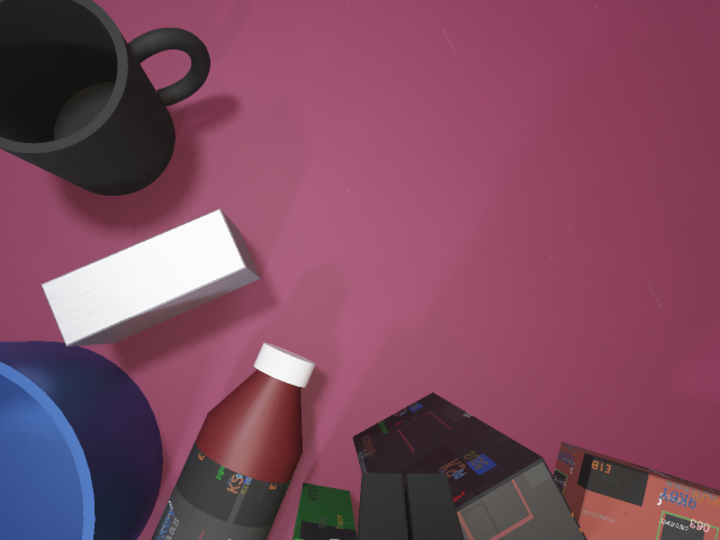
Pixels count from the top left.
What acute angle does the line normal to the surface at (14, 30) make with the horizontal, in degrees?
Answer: About 2 degrees.
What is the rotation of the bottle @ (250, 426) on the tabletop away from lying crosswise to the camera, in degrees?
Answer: About 67 degrees.
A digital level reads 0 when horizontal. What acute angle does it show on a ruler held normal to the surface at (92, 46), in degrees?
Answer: About 2 degrees.
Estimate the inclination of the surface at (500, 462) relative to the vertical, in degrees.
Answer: About 0 degrees.
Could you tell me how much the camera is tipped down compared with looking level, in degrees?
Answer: About 83 degrees.
